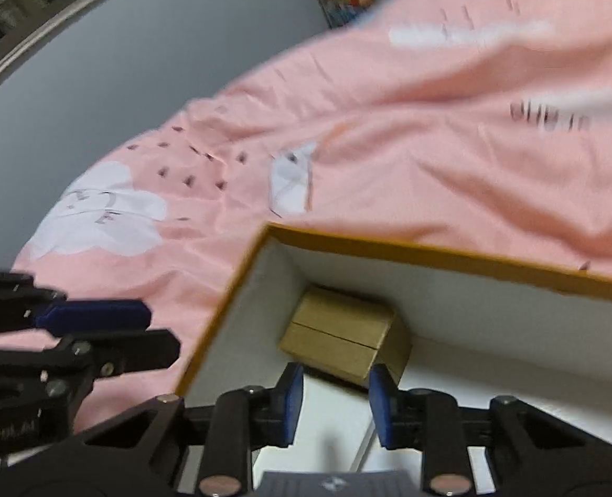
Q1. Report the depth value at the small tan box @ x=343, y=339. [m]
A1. Approximately 0.212 m.

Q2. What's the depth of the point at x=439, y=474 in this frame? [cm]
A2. Around 5.6 cm.

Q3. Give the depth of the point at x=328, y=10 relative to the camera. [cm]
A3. The depth is 173.2 cm.

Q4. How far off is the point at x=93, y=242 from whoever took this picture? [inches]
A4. Roughly 13.1 in from the viewpoint.

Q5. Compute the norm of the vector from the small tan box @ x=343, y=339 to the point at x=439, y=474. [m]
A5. 0.156 m

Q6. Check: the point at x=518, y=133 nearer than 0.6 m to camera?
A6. Yep.

